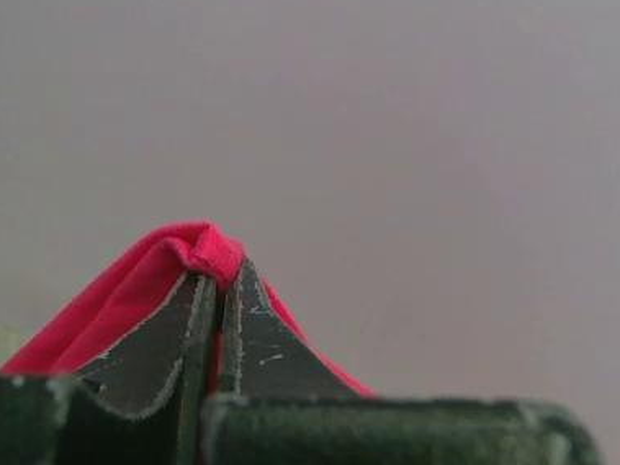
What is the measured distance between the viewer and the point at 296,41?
1.219 feet

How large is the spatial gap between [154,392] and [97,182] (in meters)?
0.417

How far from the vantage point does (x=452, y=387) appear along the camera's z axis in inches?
25.72

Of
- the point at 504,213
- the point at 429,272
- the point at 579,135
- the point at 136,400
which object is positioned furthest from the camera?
the point at 429,272

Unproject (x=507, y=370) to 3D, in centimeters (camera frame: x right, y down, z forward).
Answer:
(18.4, 12.8, 62.5)

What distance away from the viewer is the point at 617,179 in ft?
1.457

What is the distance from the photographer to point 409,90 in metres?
0.395

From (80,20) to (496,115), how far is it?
26.1cm

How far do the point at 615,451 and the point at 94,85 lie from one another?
2.171 feet

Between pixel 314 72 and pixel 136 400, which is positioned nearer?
pixel 136 400

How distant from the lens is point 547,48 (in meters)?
0.372

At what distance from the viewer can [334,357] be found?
2.046 feet

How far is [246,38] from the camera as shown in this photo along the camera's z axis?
0.371 metres

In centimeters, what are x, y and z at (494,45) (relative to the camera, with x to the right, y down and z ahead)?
(10.6, -10.8, 37.1)

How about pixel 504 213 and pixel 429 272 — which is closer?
pixel 504 213

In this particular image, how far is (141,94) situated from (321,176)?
0.444ft

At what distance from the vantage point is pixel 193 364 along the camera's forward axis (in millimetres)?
87

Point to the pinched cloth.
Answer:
(198,248)
